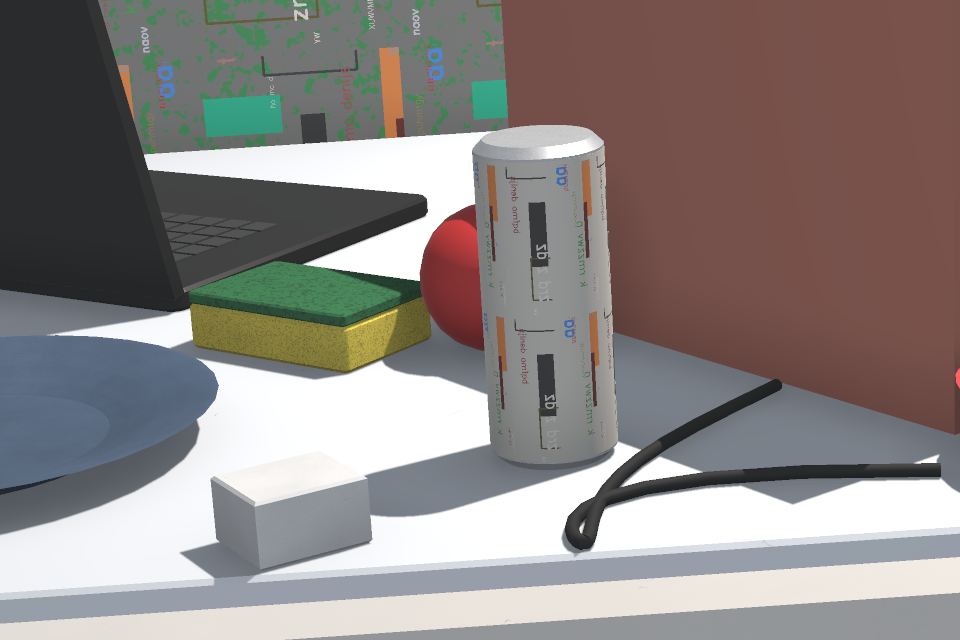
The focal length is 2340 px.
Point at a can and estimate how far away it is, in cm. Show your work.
Position in the image: (546, 295)
Endpoints: (537, 125), (553, 469)
Size in pixels = sqrt((553 - 537)^2 + (469 - 125)^2) = 344 px
True size: about 14.0 cm
Distance = focal length * true size / size in pixels = 2340 * 14.0 / 344 = 95.2 cm
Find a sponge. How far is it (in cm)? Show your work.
Position in the image: (310, 316)
Endpoints: (189, 300), (430, 333)
Size in pixels = sqrt((430 - 189)^2 + (333 - 300)^2) = 243 px
True size: about 12.0 cm
Distance = focal length * true size / size in pixels = 2340 * 12.0 / 243 = 115.6 cm
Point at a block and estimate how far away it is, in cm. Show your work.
Position in the image: (291, 509)
Endpoints: (215, 528), (368, 491)
Size in pixels = sqrt((368 - 215)^2 + (528 - 491)^2) = 157 px
True size: about 6.2 cm
Distance = focal length * true size / size in pixels = 2340 * 6.2 / 157 = 92.4 cm
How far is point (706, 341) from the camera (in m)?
1.08
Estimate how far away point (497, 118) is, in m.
1.64
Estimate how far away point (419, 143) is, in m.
1.61
